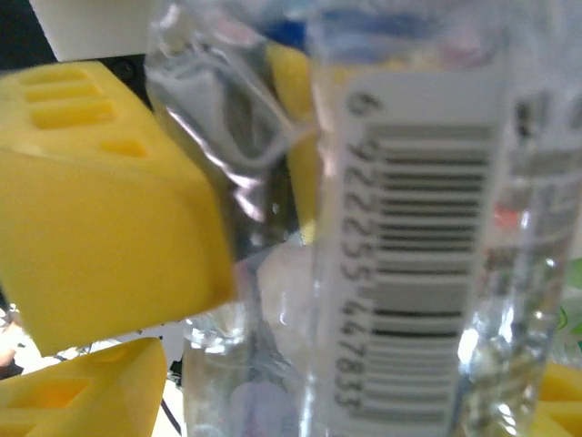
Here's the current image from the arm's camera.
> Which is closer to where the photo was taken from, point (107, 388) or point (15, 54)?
point (107, 388)
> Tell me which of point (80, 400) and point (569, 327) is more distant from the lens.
point (569, 327)
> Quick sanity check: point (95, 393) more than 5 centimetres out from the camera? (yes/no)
yes
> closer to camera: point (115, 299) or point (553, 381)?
point (115, 299)
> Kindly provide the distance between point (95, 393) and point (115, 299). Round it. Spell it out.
three centimetres
